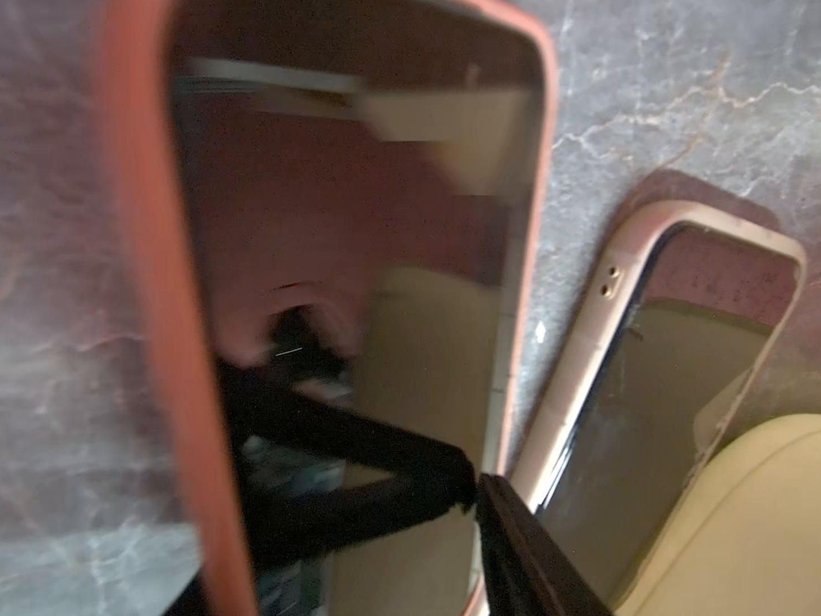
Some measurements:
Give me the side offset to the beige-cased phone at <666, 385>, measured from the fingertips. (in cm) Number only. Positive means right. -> 8.5
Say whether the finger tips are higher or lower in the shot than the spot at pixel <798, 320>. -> lower
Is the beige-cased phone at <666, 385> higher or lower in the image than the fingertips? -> higher
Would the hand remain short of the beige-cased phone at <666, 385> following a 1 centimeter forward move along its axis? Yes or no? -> yes
